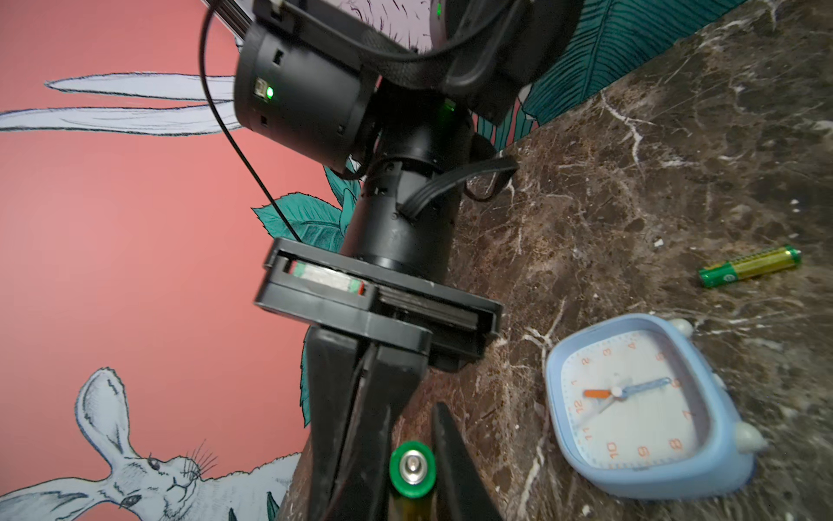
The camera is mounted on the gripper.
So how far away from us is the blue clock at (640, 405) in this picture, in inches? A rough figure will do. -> 7 inches
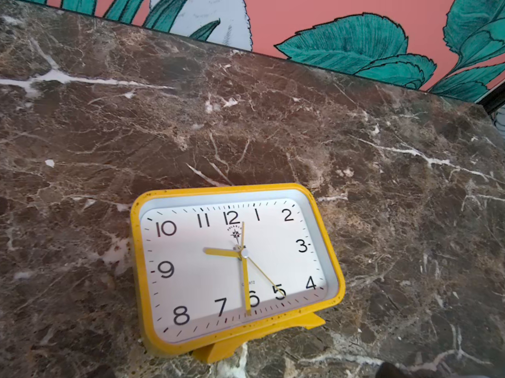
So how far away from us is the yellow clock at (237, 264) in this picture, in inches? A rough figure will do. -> 7 inches
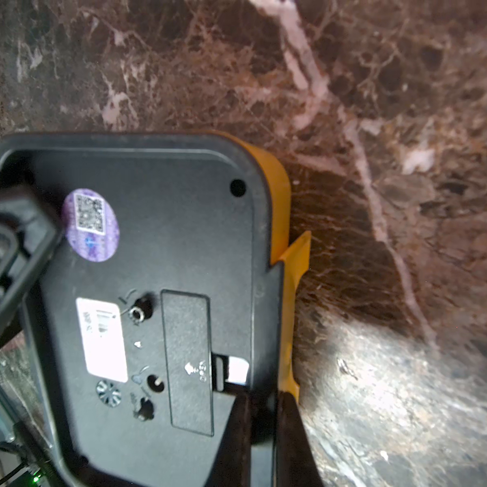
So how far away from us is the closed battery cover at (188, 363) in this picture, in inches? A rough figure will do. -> 4 inches
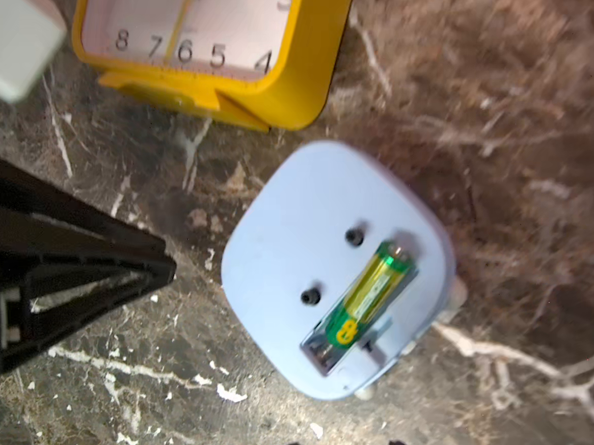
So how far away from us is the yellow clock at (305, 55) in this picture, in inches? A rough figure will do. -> 6 inches
